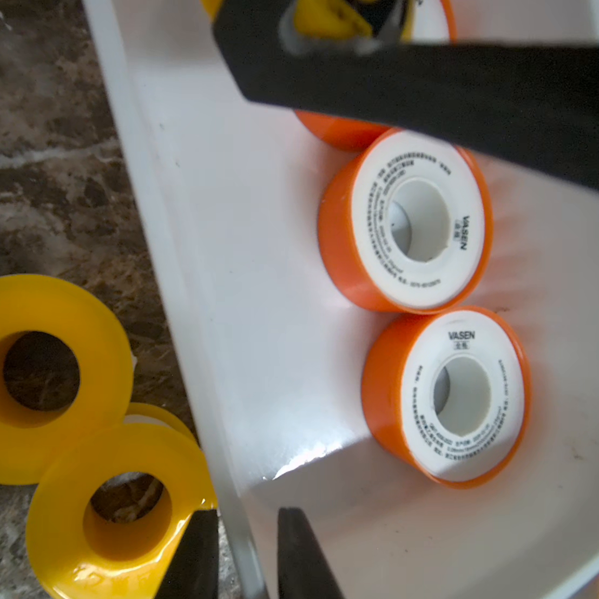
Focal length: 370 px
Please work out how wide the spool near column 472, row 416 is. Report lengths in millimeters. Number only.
76
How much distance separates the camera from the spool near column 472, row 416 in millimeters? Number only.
161
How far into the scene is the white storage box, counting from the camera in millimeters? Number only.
130
